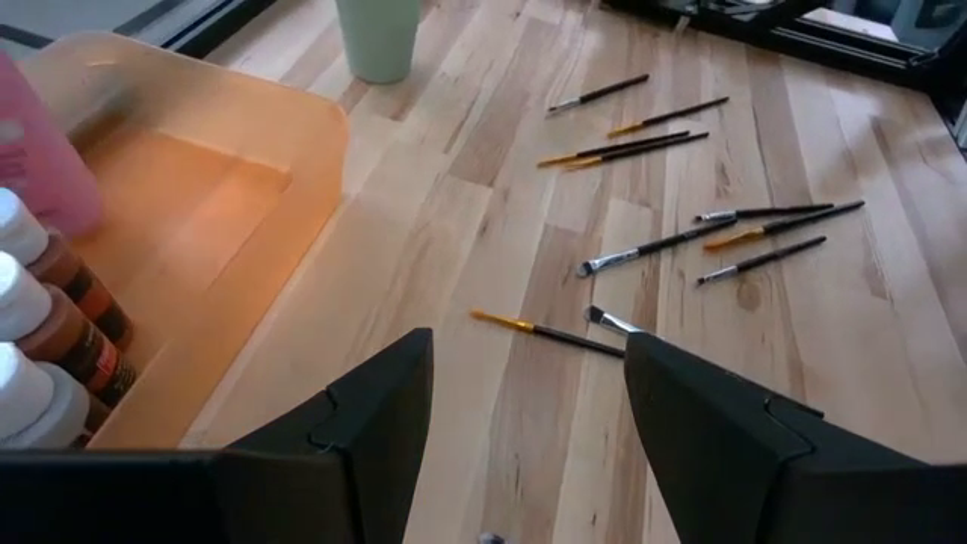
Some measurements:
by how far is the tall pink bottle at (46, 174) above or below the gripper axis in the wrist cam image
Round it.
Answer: 2 centimetres up
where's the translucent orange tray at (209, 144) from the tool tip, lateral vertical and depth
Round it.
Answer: 21 centimetres to the left, 3 centimetres up and 27 centimetres forward
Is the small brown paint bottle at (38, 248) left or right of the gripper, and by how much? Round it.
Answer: 19 centimetres to the left
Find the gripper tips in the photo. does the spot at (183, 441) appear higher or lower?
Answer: lower
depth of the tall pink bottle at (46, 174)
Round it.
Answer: 26 centimetres
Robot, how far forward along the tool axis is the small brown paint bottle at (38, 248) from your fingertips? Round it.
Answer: 9 centimetres
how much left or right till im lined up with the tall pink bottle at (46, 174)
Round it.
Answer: 25 centimetres to the left
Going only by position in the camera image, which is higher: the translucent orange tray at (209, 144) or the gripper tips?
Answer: the translucent orange tray at (209, 144)
